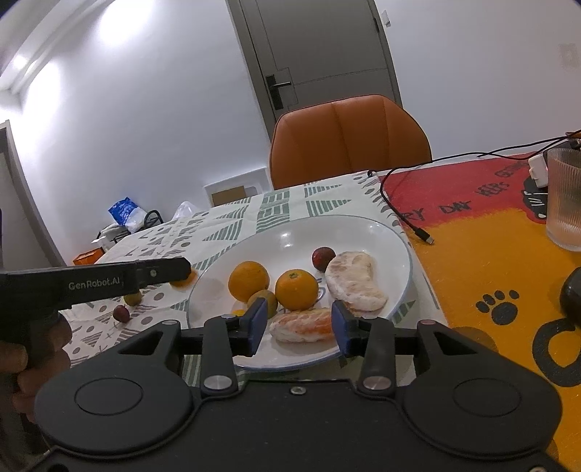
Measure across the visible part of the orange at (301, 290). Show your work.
Real size ≈ 3.8 cm
Edges: (275, 290), (319, 290)
Size in pixels = 319 − 275 = 44 px
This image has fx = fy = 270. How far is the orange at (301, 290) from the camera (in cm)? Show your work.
Depth = focal length × real size / size in pixels = 270 × 3.8 / 44 = 23.3 cm
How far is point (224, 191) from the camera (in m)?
1.79
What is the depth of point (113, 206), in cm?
169.8
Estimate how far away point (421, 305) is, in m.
0.20
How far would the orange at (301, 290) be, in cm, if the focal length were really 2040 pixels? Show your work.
Depth = focal length × real size / size in pixels = 2040 × 3.8 / 44 = 176.2 cm
